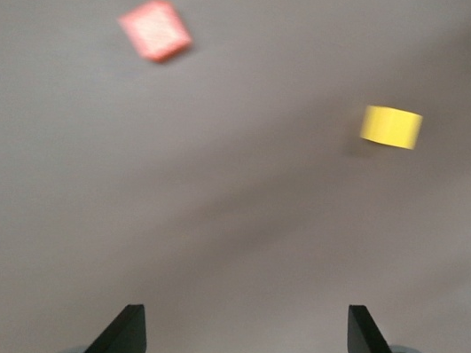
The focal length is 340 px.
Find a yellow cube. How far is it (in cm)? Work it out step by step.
Location: (388, 125)
Endpoints: (387, 144), (395, 108)
Apparent size = √((395 - 387)² + (144 - 108)²) = 37 px
Actual size ≈ 5.0 cm
Depth = focal length · actual size / apparent size = 340 · 5.0 / 37 = 45.9 cm
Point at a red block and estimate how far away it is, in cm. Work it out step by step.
Location: (153, 27)
Endpoints: (133, 44), (179, 17)
Apparent size = √((179 - 133)² + (44 - 17)²) = 53 px
Actual size ≈ 6.6 cm
Depth = focal length · actual size / apparent size = 340 · 6.6 / 53 = 42.3 cm
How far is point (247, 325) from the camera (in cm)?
56.4
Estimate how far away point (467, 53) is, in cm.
52.5
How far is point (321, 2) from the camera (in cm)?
46.1
